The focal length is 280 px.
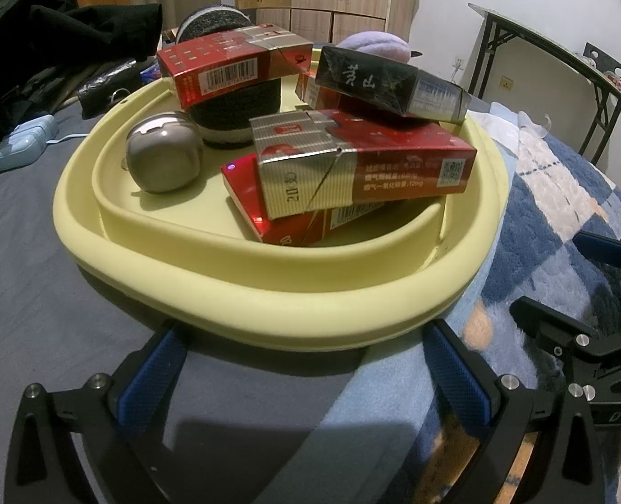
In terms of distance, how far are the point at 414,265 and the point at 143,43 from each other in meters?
0.43

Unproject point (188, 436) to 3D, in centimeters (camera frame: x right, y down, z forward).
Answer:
(-4.3, 6.7, 7.6)

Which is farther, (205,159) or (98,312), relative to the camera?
(205,159)

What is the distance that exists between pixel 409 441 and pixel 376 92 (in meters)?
0.14

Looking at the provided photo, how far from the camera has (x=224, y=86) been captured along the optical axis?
0.13 metres

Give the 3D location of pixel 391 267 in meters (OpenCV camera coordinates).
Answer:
(0.031, 0.006, 0.104)

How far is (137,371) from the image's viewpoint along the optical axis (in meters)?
0.07

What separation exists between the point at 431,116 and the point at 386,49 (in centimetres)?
6.7

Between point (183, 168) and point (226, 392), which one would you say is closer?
point (226, 392)

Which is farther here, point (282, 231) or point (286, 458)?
point (282, 231)

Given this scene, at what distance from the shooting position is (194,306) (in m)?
0.07

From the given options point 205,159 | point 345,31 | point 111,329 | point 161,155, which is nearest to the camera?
point 111,329

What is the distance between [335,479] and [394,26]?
193.2 centimetres

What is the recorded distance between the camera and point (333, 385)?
0.09 metres

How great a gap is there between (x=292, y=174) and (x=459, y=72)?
2045 millimetres

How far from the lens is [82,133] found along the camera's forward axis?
199 millimetres

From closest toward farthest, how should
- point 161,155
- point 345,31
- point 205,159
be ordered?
point 161,155 < point 205,159 < point 345,31

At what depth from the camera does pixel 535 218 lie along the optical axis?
0.469 ft

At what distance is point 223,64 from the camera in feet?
0.38

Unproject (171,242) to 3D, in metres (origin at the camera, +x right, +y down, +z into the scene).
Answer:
(-0.054, -0.003, 0.098)

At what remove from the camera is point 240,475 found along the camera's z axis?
0.07m

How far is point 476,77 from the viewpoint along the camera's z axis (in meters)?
1.06

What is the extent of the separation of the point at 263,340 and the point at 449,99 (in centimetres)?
14.1
